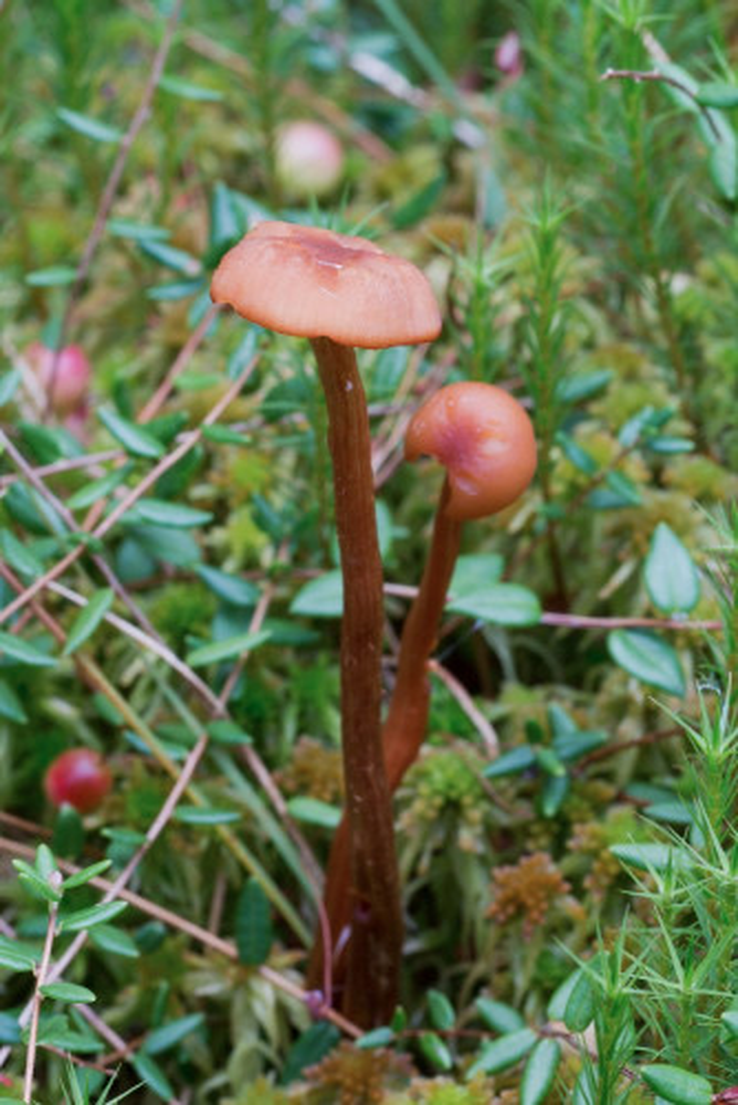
Estimate how far from the lens the spot at pixel column 734, row 392 is. Round it. Answer: 12 in
Estimate how far from the lens the green leaf at pixel column 500, row 606 is. Round it. Answer: 10 in
Estimate how far from the lens the thin twig at pixel column 588, row 619 is. Round it. Answer: 10 in
Estimate how far from the lens the mushroom stem at pixel column 365, row 703 is. Round it. Answer: 9 in
Estimate how far from the lens the spot at pixel column 279, row 264 is. Round it. Answer: 7 in
